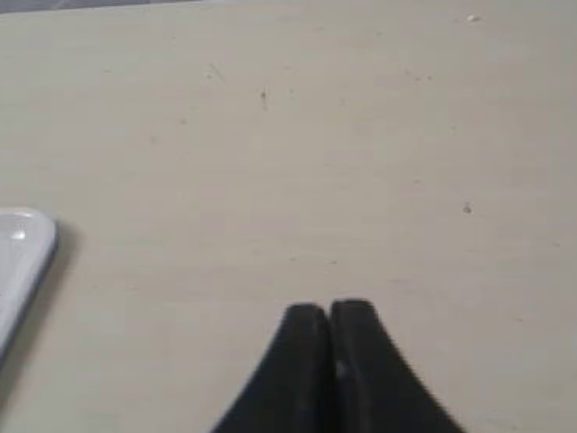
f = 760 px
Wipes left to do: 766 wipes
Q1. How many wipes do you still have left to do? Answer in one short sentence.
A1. I have 766 wipes left to do.

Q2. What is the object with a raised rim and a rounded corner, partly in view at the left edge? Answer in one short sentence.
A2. It looks like the corner of a white tray or shallow dish.

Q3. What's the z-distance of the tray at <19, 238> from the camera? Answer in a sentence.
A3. It's roughly 43.2 cm from the lens.

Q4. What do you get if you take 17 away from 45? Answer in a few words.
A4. You get 28.

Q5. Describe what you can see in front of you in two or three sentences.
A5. I see a mostly empty, pale beige surface with a few small dark specks and marks on it. The rounded corner of a white, tray-like object shows at the left edge. My dark gripper fingers reach in from the bottom, and they look blurry.

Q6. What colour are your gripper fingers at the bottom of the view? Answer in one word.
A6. Black

